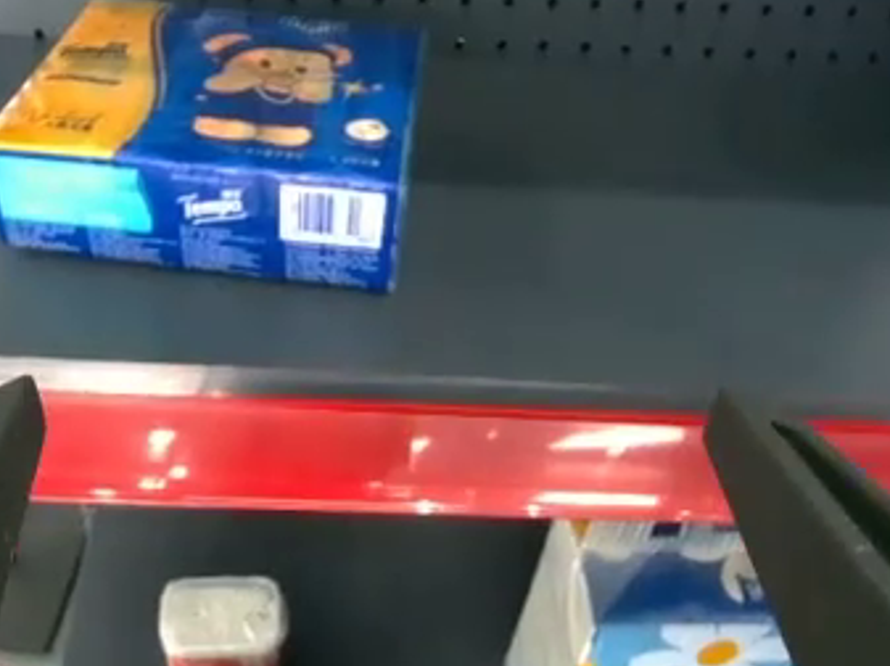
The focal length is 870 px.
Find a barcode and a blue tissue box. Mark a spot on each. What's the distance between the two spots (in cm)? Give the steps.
Barcode: pixel (323, 220), depth ≈ 32.7 cm
Blue tissue box: pixel (199, 133), depth ≈ 33.0 cm
Difference across the image ≈ 5.8 cm
Depth difference = 33.0 - 32.7 = 0.3 cm
Distance = √(difference across the image² + depth difference²) = √(5.8² + 0.3²) = 5.8 cm
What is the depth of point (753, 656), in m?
0.53
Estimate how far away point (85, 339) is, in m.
0.32
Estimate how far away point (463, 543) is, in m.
0.79
